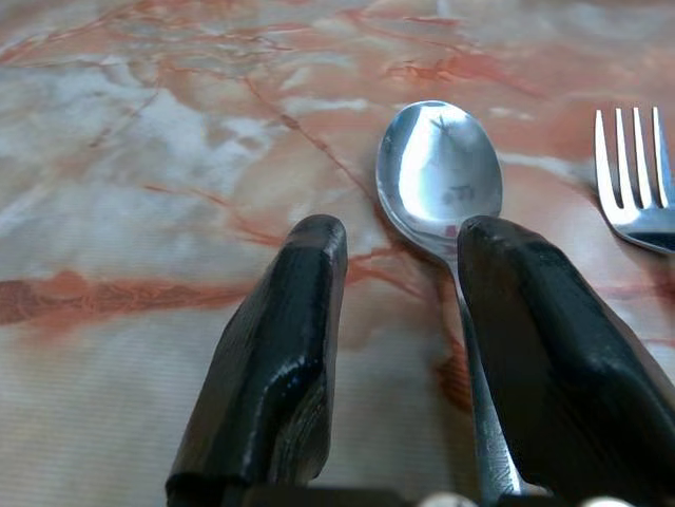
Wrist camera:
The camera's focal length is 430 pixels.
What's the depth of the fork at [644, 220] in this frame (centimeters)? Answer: about 13.0cm
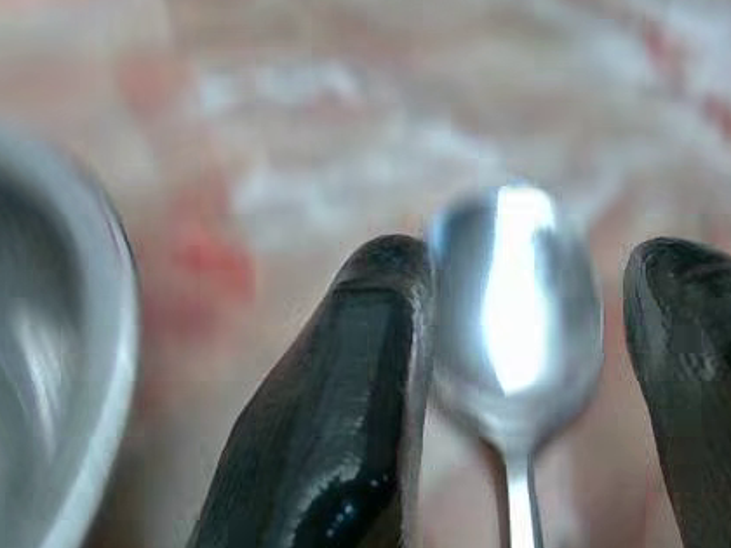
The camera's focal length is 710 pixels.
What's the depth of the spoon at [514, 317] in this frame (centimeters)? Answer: about 13.9cm
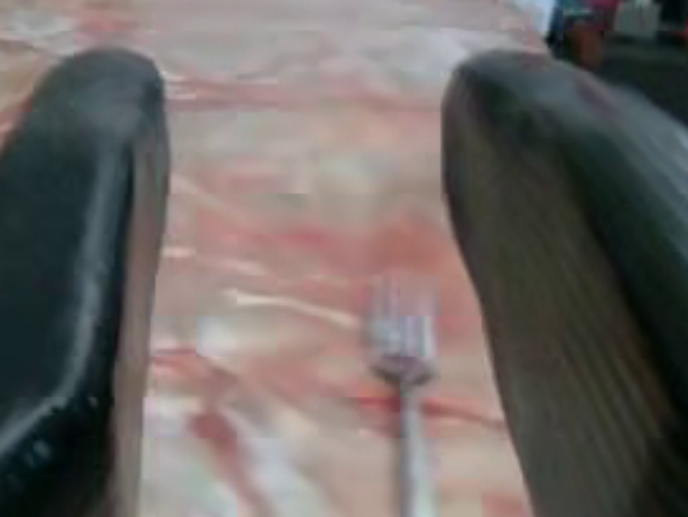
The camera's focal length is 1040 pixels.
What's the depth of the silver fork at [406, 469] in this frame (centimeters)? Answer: about 33.0cm
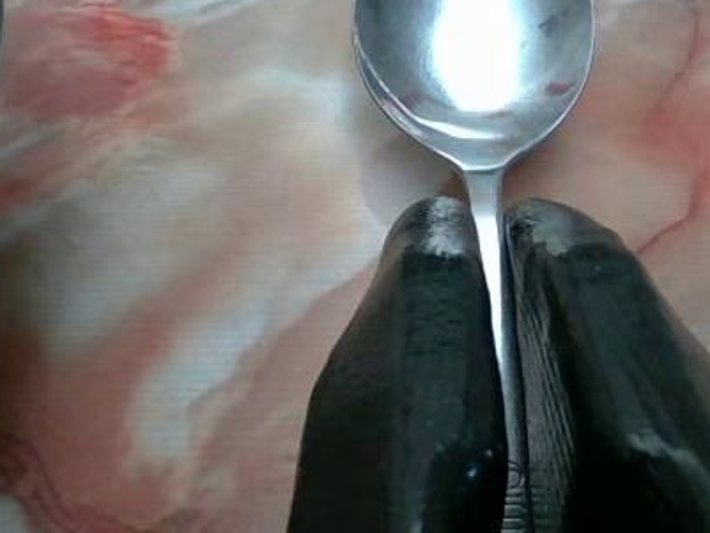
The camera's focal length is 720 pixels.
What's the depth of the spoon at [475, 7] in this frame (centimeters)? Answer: about 12.5cm
